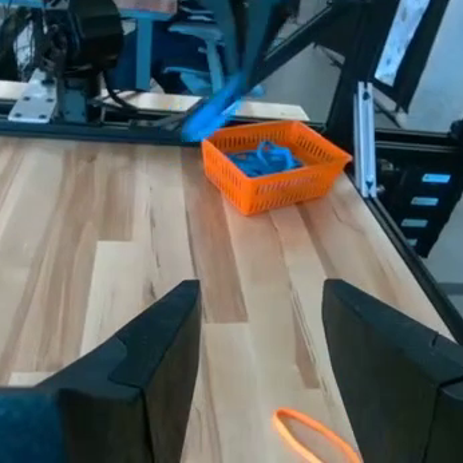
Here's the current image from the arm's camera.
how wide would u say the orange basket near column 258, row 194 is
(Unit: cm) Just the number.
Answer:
15.8
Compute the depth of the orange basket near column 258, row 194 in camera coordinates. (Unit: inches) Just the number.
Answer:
18.3
